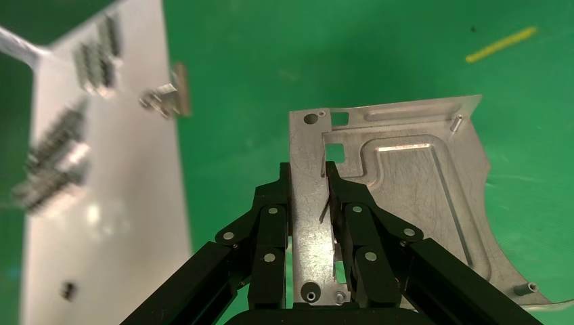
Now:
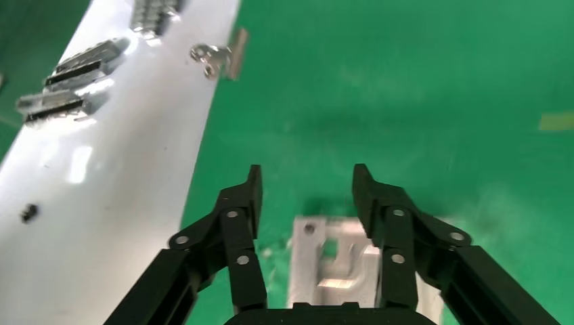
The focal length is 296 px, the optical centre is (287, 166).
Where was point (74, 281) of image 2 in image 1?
out of view
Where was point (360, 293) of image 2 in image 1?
hidden
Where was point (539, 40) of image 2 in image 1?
out of view
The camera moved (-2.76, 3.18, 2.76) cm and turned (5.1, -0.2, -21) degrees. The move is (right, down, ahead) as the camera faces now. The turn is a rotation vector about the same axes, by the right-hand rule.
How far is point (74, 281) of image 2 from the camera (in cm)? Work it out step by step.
Match in image 1: out of view, so can't triangulate
Depth ~ 34.8 cm
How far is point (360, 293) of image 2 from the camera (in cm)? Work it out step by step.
Match in image 1: hidden, so can't triangulate
Depth ~ 22.0 cm
